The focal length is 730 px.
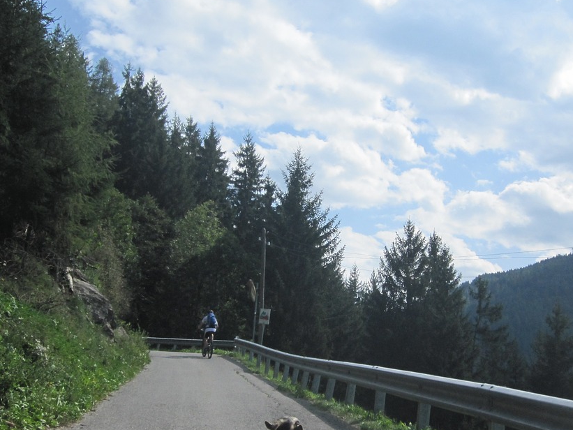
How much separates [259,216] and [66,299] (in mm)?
47981

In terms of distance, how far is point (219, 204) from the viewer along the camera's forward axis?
76.8m

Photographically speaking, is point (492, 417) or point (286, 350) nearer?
point (492, 417)

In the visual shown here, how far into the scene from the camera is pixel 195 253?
59116 mm

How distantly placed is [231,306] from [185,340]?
14.1 metres

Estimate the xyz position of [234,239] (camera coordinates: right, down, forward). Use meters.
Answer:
(-4.31, 2.07, 61.70)

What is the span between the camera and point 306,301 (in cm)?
5345

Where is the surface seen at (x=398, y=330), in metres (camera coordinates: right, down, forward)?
(9.53, 9.87, 60.97)

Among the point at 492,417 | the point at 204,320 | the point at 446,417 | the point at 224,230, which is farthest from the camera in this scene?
the point at 224,230

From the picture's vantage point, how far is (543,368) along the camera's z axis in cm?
5675

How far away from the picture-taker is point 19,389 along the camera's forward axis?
940cm

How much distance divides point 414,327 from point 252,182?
90.6 ft

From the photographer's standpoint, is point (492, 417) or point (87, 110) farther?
point (87, 110)

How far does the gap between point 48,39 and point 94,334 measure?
7.69 metres

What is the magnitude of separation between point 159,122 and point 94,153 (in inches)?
1901

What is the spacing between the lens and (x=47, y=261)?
64.8 ft

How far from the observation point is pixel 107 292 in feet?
110

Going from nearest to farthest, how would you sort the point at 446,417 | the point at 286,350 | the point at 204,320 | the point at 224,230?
the point at 204,320, the point at 446,417, the point at 286,350, the point at 224,230

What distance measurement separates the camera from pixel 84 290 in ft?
78.1

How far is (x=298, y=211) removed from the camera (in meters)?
55.1

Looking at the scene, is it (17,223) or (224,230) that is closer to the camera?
(17,223)

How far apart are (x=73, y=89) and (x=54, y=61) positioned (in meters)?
0.83

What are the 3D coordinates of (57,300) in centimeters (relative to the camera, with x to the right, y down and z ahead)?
(-563, 213, 1835)
